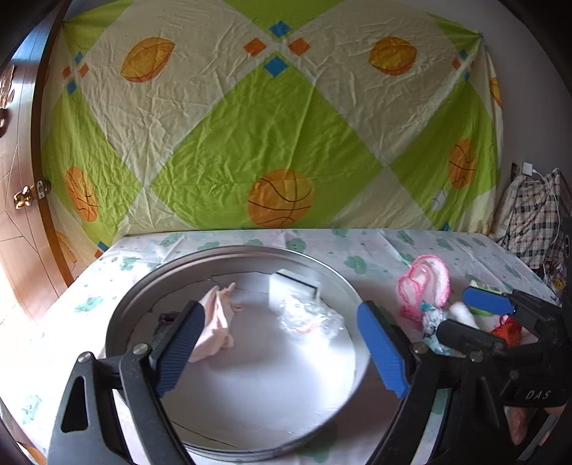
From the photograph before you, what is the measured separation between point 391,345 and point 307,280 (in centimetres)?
17.6

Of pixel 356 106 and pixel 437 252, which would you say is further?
pixel 437 252

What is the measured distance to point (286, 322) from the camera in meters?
0.226

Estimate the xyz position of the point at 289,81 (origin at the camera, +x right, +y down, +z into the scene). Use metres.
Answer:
(0.019, -0.326, 0.348)

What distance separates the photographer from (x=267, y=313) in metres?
0.274

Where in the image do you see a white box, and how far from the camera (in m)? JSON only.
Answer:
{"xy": [293, 286], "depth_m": 0.240}

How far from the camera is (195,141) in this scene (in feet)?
1.294

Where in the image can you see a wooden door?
(21,215)

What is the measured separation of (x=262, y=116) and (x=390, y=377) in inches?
17.58

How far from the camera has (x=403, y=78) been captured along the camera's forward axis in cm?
33.6

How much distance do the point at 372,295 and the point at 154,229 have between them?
0.516 meters

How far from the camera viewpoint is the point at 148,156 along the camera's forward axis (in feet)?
1.297

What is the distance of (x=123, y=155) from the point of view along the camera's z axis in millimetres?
384

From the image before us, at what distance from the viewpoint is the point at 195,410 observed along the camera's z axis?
0.490 feet

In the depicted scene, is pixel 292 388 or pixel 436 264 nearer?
pixel 292 388

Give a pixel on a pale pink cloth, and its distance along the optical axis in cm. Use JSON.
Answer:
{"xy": [218, 322], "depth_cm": 21.4}

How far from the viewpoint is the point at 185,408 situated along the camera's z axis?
0.490 feet

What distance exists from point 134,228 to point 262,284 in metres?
0.410

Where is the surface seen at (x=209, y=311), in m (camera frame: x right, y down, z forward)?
(-0.078, 0.074, 0.227)

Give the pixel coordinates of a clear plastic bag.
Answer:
(307,317)

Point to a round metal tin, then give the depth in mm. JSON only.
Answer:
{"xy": [118, 315], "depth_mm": 188}

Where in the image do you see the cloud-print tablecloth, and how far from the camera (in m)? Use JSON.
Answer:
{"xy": [375, 250], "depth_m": 0.437}

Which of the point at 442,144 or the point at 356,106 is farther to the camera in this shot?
the point at 442,144
